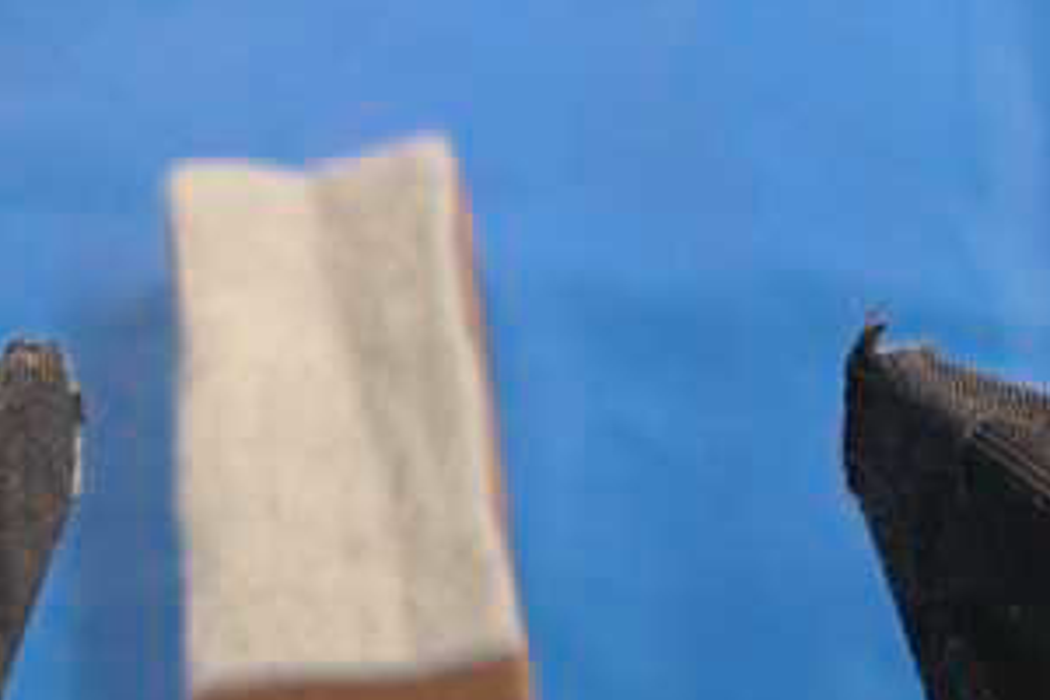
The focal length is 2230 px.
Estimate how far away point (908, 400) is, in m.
0.15
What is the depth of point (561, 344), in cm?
40.9
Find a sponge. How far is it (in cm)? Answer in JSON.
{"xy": [341, 442], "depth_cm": 36.5}
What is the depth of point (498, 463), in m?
0.39
